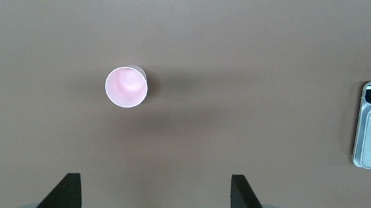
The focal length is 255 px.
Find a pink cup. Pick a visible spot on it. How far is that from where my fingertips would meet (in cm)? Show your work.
Where the fingertips would meet: at (157, 180), depth ≈ 16.4 cm
Pink cup: at (126, 87), depth ≈ 53.1 cm
Ahead = object depth − fingertip depth = 53.1 − 16.4 = 36.7 cm
Right of the fingertips ≈ -8.8 cm
Down from the fingertips ≈ -5.5 cm
Straight-line distance = √(ahead² + right² + down²) = √(36.7² + (-8.8)² + (-5.5)²) = 38.1 cm
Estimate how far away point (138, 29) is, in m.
0.513
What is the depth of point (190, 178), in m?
0.597
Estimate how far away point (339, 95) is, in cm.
55.2
